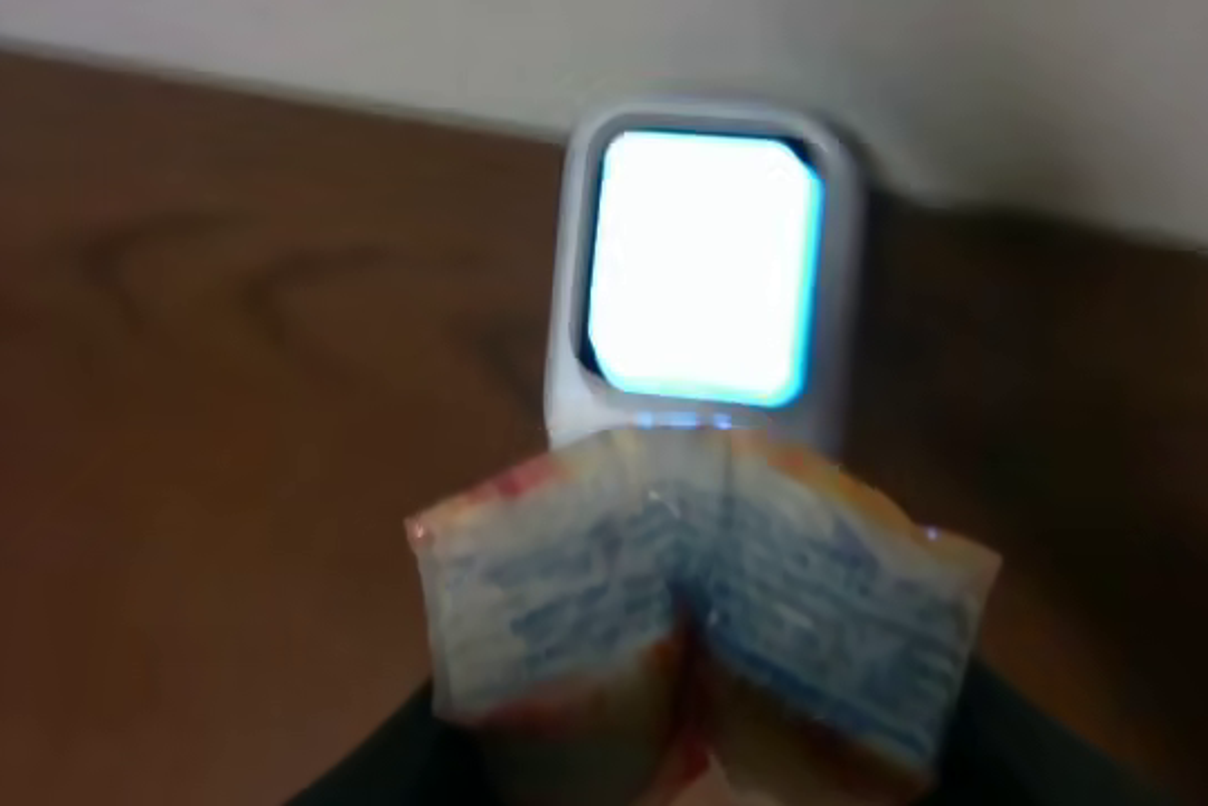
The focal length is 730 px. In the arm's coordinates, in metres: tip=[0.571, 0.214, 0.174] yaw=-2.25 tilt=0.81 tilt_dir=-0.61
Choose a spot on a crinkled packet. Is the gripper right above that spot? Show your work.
Crinkled packet: pixel (696, 587)
Spot straight below the gripper: (687, 666)
Offset right in the image: about 0.002 m
Offset up in the image: about 0.007 m
Image right, in the arm's axes = (cos(yaw), sin(yaw)) = (cos(-2.25), sin(-2.25)) = (-0.628, -0.778)
Image up, in the arm's axes = (-sin(yaw), cos(yaw)) = (0.778, -0.628)
Move = offset right * image right + offset up * image up = 0.002 * (-0.628, -0.778) + 0.007 * (0.778, -0.628) = (0.004, -0.006) m
New position = tip + move = (0.571, 0.214) + (0.004, -0.006) = (0.575, 0.208) m
Distance to move = sqrt(0.004^2 + (-0.006)^2) = 0.007 m
Lined up (within 0.02 m)? 0.007 < 0.02, so yes
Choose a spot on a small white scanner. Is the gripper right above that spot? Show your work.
Small white scanner: pixel (701, 267)
Spot straight below the gripper: (687, 666)
Offset right in the image: about -0.003 m
Offset up in the image: about 0.116 m
Image right, in the arm's axes = (cos(yaw), sin(yaw)) = (cos(-2.25), sin(-2.25)) = (-0.628, -0.778)
Image up, in the arm's axes = (-sin(yaw), cos(yaw)) = (0.778, -0.628)
Move = offset right * image right + offset up * image up = -0.003 * (-0.628, -0.778) + 0.116 * (0.778, -0.628) = (0.092, -0.071) m
New position = tip + move = (0.571, 0.214) + (0.092, -0.071) = (0.663, 0.143) m
Distance to move = sqrt(0.092^2 + (-0.071)^2) = 0.116 m
Lined up (within 0.02 m)? 0.116 >= 0.02, so no
